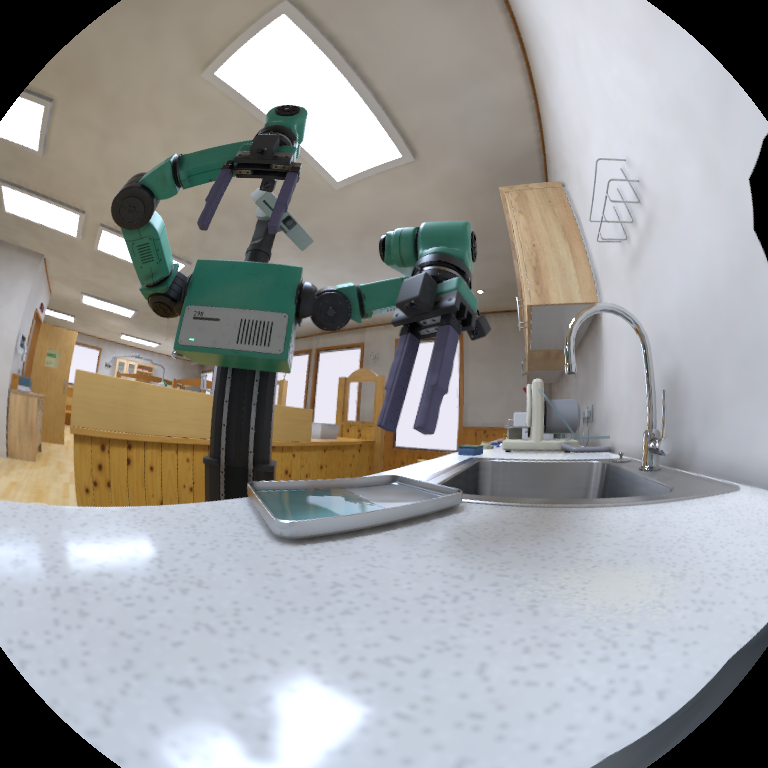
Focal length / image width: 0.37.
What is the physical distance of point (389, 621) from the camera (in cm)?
9.2

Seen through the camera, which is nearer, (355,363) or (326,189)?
(326,189)

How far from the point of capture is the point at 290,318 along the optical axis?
0.524m

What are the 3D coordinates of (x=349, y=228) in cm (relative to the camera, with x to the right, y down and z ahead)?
(-29.1, -131.0, 210.1)

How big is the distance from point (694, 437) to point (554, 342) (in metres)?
1.240

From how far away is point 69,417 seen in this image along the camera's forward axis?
408.6 centimetres

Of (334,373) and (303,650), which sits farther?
(334,373)

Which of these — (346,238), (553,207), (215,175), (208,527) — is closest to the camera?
(208,527)

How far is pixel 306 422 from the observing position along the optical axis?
6.727 ft

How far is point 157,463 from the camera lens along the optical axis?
3.458ft

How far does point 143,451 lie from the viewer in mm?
992

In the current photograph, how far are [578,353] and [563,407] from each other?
65.6cm

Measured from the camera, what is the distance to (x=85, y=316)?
3.445 m

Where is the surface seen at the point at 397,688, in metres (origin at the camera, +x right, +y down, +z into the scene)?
(0.004, 0.098, 0.051)

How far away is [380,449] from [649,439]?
8.802 feet

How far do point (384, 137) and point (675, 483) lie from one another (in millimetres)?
1851

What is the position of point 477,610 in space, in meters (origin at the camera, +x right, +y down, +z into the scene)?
(0.044, 0.107, 0.097)

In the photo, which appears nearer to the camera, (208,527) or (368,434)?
(208,527)

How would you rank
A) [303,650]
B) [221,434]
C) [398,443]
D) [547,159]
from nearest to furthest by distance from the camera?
[303,650]
[221,434]
[547,159]
[398,443]

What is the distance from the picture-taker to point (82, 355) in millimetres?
4521

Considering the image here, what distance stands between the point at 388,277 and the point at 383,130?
1.829 meters

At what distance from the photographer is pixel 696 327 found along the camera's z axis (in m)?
0.266

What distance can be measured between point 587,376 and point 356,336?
3773 mm
